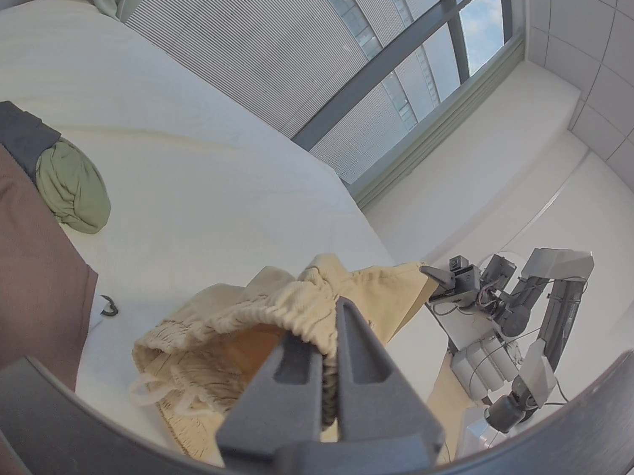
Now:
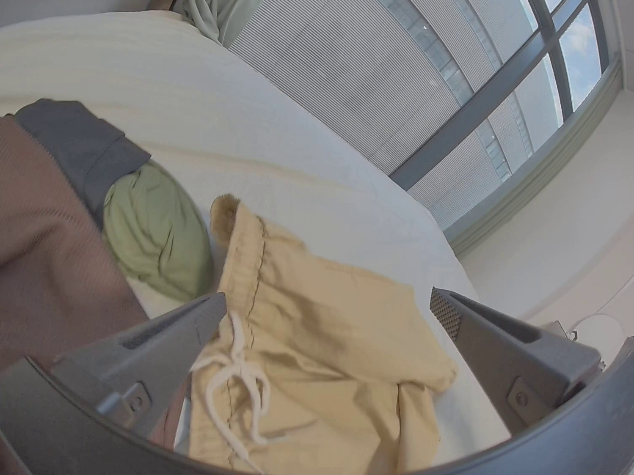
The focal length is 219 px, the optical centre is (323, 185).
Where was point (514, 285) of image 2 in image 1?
[418, 229]
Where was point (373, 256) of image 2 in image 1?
[255, 202]
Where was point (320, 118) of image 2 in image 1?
[219, 86]
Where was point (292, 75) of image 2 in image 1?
[189, 45]
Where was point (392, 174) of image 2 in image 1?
[297, 133]
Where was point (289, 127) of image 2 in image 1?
[180, 97]
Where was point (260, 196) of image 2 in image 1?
[147, 158]
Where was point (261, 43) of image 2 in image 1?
[158, 15]
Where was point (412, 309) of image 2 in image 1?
[293, 243]
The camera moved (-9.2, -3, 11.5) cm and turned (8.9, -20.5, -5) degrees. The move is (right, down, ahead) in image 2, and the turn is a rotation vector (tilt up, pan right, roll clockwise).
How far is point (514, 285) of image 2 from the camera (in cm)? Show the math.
Same point in image 1: (418, 229)
Lens distortion: too large to triangulate
Depth ~ 136.0 cm
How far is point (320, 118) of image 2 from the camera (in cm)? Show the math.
Same point in image 1: (219, 86)
Lens distortion: too large to triangulate
Depth ~ 119.1 cm
